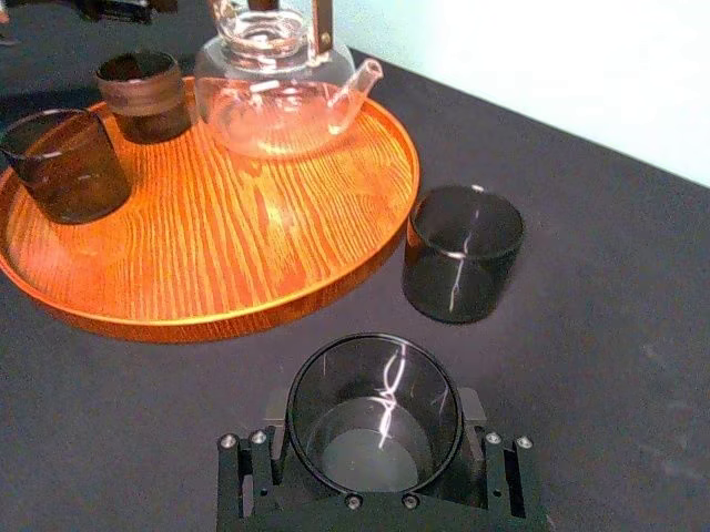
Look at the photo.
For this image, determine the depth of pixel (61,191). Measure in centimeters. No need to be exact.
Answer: ~30 centimeters
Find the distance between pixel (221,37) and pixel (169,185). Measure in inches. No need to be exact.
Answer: ~5 inches
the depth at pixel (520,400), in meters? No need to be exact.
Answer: ~0.23 meters
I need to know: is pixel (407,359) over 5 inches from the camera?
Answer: yes
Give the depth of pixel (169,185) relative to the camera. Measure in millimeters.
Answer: ~355 millimeters
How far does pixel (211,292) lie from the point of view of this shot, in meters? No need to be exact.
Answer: ~0.28 meters
